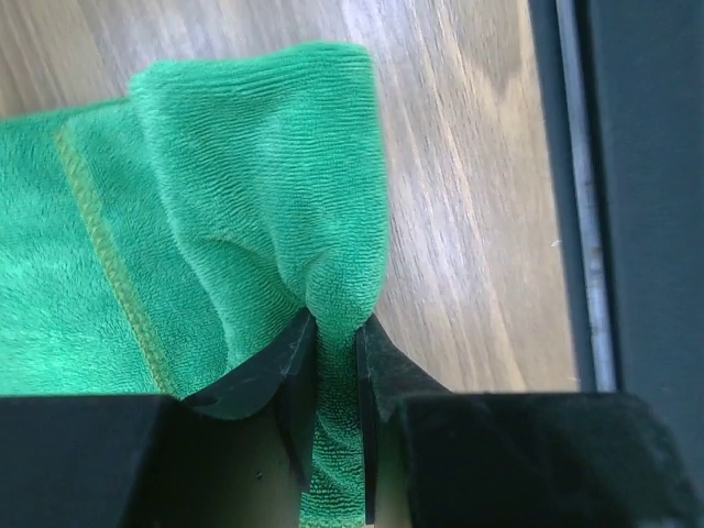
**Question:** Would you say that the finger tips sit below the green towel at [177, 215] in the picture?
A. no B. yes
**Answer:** B. yes

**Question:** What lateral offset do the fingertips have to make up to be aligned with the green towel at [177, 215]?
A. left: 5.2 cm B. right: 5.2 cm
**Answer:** A. left: 5.2 cm

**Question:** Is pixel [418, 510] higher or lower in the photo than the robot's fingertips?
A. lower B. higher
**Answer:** A. lower

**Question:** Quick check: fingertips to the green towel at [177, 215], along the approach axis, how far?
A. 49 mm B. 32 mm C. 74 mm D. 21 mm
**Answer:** D. 21 mm

